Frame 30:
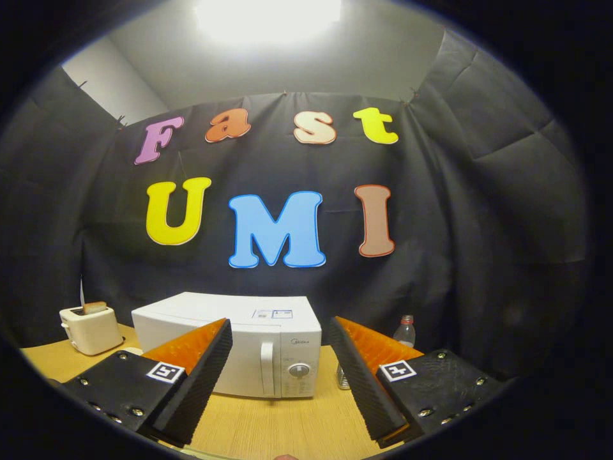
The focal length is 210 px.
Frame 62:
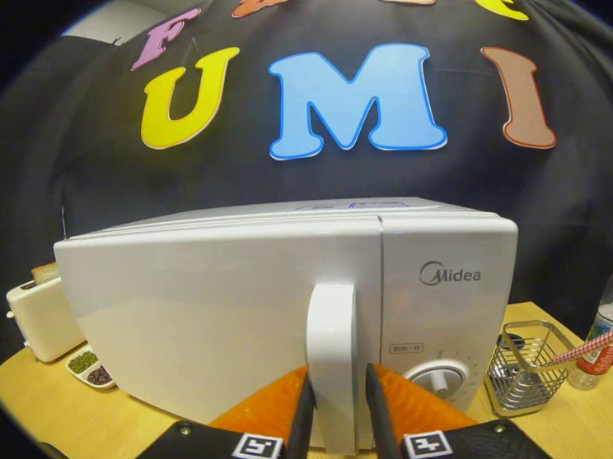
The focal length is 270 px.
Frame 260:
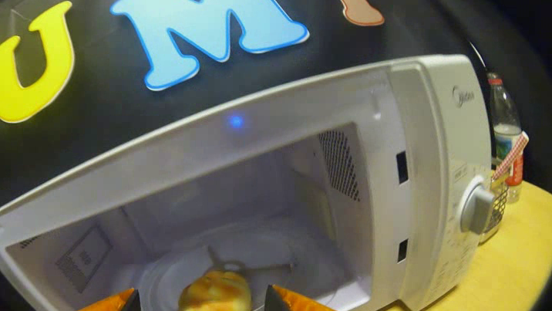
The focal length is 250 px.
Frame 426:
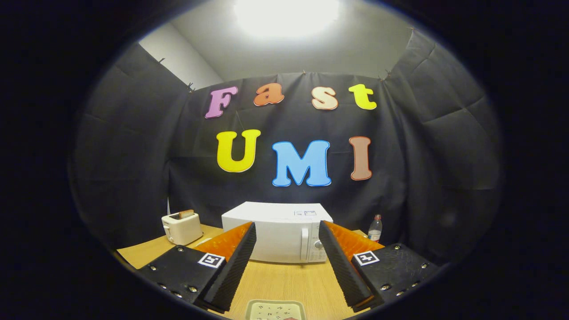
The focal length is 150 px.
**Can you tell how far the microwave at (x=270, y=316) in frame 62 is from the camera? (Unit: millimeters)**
The microwave at (x=270, y=316) in frame 62 sits about 131 mm away.

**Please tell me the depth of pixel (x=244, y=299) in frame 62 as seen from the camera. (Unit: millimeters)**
I'd estimate 133 mm.

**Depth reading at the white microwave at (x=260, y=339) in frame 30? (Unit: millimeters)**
The depth is 303 mm.

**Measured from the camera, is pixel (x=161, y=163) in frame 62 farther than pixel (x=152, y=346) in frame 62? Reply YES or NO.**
YES.

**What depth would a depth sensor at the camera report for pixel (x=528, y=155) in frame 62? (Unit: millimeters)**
It's about 371 mm away.

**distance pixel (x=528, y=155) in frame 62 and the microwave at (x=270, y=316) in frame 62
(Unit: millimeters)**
546 mm

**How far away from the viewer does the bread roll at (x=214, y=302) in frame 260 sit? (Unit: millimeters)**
It's about 164 mm away.

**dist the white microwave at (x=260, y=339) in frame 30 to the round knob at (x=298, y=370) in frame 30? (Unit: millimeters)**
About 105 mm, straight-line.

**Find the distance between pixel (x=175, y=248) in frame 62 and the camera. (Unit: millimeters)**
I'd estimate 137 mm.

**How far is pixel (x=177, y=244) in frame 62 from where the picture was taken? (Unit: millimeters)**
Maybe 137 mm.

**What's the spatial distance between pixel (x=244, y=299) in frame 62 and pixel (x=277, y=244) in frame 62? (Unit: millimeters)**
Around 39 mm.

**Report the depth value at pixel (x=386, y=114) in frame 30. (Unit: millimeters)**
It's roughly 847 mm from the lens.

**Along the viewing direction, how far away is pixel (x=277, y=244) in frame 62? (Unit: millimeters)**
125 mm or so.

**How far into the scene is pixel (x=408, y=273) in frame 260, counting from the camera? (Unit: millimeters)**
About 179 mm.

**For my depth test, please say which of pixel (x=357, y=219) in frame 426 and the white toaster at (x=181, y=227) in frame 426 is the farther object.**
It would be pixel (x=357, y=219) in frame 426.

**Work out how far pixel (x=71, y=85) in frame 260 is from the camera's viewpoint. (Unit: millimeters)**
It's about 376 mm away.

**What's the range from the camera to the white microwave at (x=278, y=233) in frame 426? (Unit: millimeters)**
I'd say 438 mm.

